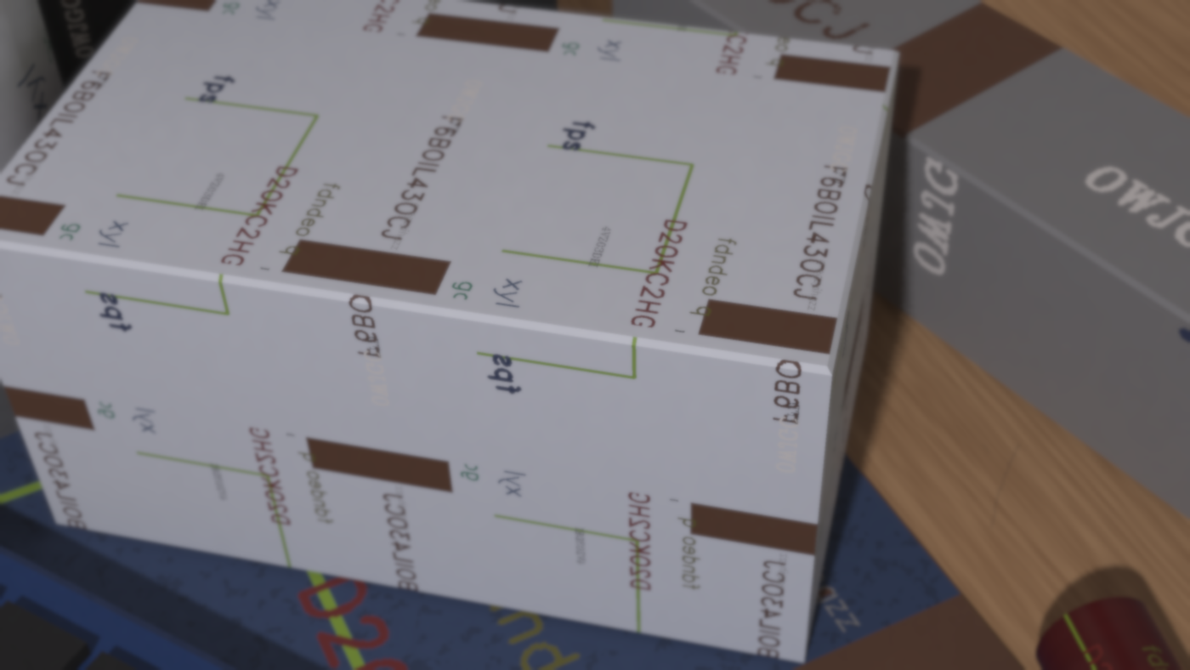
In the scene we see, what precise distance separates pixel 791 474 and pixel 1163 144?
107mm

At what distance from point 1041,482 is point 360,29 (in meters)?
0.138

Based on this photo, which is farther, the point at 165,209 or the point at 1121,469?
the point at 1121,469

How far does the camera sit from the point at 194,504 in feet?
0.895

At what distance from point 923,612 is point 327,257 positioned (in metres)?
0.110

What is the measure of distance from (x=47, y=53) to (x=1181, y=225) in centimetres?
19.0

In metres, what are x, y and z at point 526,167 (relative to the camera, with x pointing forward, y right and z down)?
(0.250, -0.010, -0.025)

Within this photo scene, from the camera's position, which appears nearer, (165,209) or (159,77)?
(165,209)

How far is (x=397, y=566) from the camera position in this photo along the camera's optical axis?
27.1cm

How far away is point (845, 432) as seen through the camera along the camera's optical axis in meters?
0.284

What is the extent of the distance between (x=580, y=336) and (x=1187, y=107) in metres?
0.198

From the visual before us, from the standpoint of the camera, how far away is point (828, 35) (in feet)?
1.048

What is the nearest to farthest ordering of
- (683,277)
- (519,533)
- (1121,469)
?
(683,277), (519,533), (1121,469)

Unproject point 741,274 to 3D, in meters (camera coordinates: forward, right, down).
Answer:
(0.232, 0.020, -0.008)

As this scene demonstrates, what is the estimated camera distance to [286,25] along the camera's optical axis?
279mm

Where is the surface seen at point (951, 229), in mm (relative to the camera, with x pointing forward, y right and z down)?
(298, 63, -19)

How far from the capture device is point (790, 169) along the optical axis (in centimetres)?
24.8

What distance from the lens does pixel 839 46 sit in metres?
0.270

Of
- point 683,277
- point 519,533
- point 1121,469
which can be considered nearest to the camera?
point 683,277

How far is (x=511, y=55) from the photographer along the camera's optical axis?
0.888ft

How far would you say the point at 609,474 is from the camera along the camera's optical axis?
9.54 inches

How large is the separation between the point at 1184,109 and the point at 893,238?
94 mm

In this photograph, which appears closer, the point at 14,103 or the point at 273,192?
the point at 273,192
